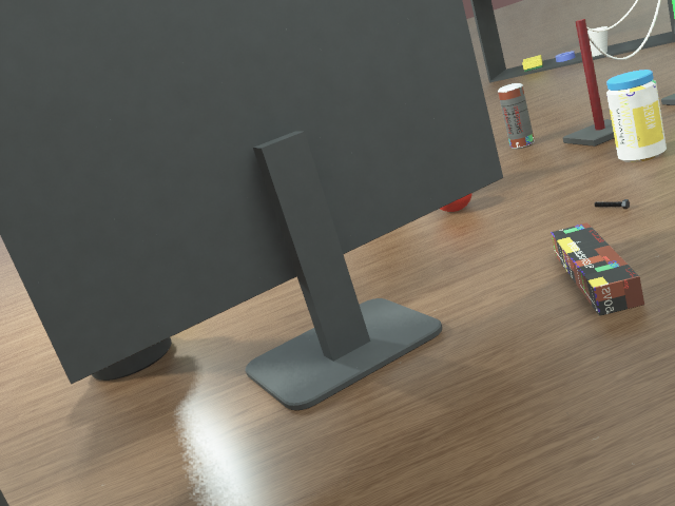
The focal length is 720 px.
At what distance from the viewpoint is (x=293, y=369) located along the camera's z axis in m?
0.882

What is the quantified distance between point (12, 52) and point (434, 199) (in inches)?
20.32

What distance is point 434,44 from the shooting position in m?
0.904

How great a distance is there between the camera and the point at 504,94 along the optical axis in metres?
1.540

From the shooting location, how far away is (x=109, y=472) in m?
0.803

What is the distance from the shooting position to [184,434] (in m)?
0.833

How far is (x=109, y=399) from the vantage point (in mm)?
988

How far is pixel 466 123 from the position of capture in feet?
3.100

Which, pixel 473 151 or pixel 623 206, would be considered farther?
pixel 623 206

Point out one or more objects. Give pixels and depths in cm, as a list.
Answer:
- monitor (230, 168): 80.2 cm
- can (516, 116): 154.9 cm
- jar (636, 116): 122.3 cm
- box (597, 270): 82.9 cm

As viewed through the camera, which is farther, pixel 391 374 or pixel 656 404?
pixel 391 374

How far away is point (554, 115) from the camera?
1.777m

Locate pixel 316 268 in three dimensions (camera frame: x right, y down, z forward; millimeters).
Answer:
(-24, 18, 842)

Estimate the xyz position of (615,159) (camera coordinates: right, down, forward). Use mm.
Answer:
(502, -169, 1308)

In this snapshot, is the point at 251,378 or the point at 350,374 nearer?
the point at 350,374

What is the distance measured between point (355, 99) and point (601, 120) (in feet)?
2.598

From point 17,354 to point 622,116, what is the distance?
1133 mm

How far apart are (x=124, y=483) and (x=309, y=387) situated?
0.222 m
